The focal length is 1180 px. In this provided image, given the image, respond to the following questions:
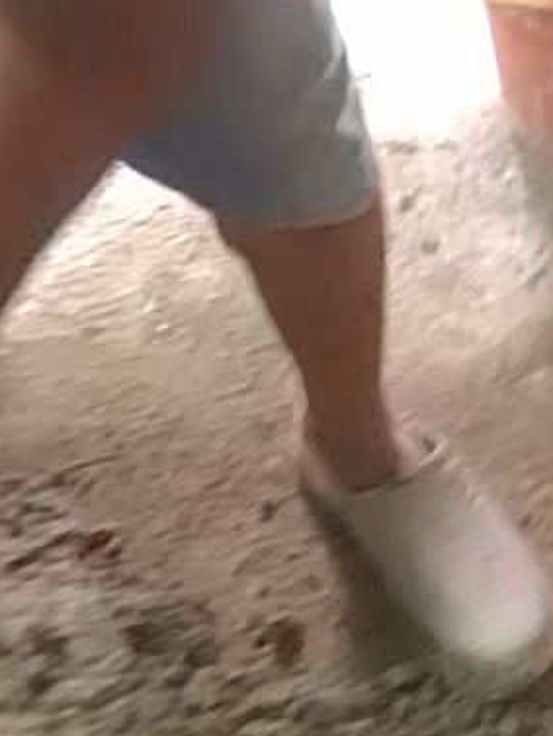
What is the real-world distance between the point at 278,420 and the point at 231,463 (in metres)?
0.052

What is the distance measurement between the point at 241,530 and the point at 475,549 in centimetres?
17.8

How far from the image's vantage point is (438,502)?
30.37 inches

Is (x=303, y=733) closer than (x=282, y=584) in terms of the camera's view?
Yes

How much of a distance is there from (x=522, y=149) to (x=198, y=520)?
0.464 metres

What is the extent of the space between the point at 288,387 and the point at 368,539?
18.1 cm

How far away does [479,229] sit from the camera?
105.3 centimetres

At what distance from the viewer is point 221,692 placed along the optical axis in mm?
696

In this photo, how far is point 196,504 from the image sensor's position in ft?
2.830

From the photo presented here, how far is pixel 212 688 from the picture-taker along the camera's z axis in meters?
0.699

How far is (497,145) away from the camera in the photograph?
108.1 centimetres

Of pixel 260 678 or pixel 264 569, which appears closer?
pixel 260 678

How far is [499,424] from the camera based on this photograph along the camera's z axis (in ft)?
2.916

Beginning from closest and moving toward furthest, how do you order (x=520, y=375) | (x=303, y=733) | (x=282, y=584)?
(x=303, y=733)
(x=282, y=584)
(x=520, y=375)

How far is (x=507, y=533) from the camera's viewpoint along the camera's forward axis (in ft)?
2.553

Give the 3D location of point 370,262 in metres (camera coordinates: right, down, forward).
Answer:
(0.056, -0.062, 0.690)

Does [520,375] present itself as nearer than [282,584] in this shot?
No

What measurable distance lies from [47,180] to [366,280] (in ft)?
1.236

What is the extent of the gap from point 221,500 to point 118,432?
0.106 m

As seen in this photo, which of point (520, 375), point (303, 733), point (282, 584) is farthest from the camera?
point (520, 375)

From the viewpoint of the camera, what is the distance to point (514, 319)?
3.130ft

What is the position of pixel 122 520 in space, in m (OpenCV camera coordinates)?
(-0.107, 0.106, 0.855)

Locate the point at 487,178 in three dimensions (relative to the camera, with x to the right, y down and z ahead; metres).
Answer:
(0.196, -0.176, 1.076)
